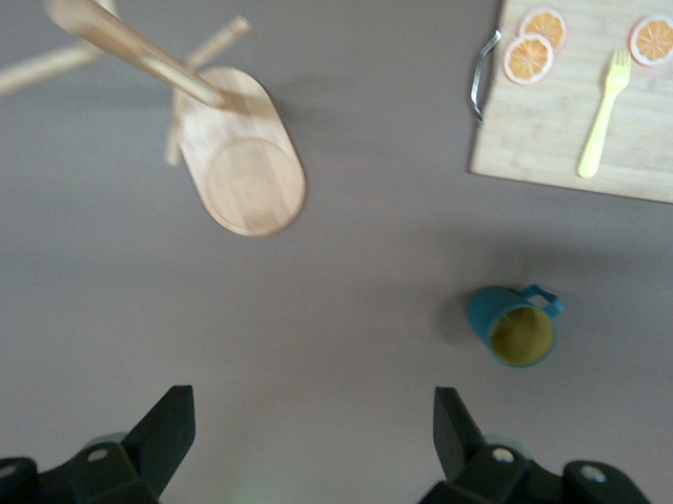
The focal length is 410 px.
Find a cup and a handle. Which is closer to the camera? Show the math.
Cup: pixel (515, 328), depth ~ 55.4 cm
Handle: pixel (496, 37), depth ~ 50.1 cm
Comparison: 50.1 < 55.4
Closer to the camera: handle
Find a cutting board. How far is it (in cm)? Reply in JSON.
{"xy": [531, 137], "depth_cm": 51.8}
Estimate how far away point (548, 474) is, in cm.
10.5
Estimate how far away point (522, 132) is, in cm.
51.8
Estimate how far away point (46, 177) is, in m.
0.545
